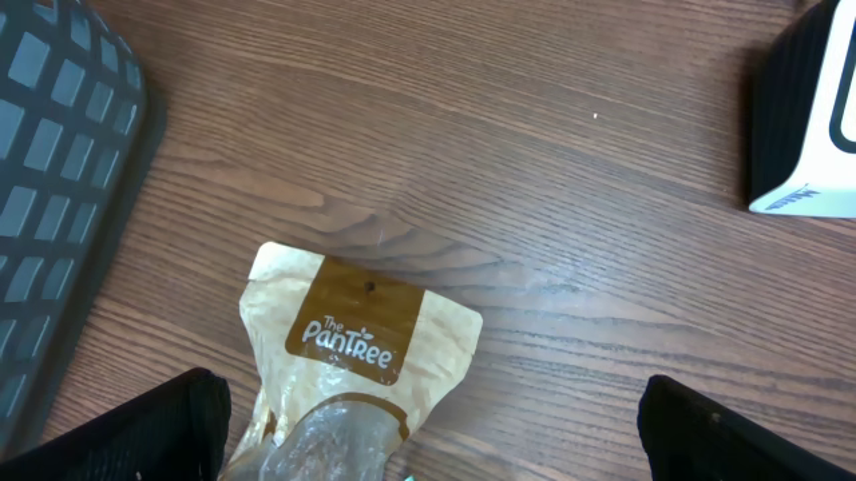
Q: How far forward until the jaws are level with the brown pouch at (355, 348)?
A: 12.7 centimeters from the fingertips.
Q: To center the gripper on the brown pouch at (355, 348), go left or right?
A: Left, that's it.
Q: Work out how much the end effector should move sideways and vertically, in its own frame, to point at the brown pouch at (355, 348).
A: Move the gripper 4.2 centimeters left and 9.3 centimeters down.
